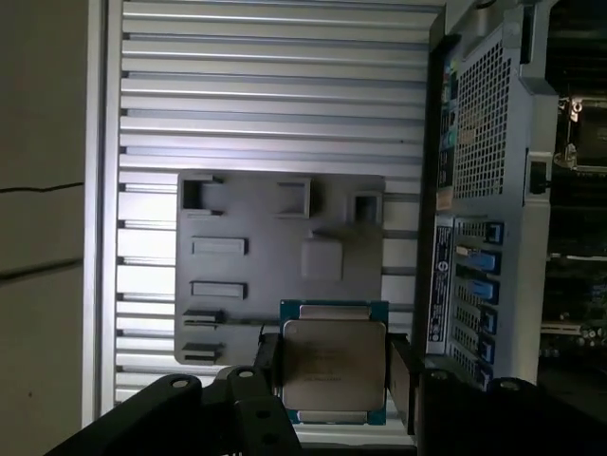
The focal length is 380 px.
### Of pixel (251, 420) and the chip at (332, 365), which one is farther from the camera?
chip at (332, 365)

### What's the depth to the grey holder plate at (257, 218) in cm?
39.4

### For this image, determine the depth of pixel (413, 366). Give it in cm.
12.7

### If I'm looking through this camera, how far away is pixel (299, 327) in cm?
15.5

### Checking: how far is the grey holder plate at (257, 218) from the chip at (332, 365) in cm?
25.6

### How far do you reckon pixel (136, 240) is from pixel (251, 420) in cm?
36.0

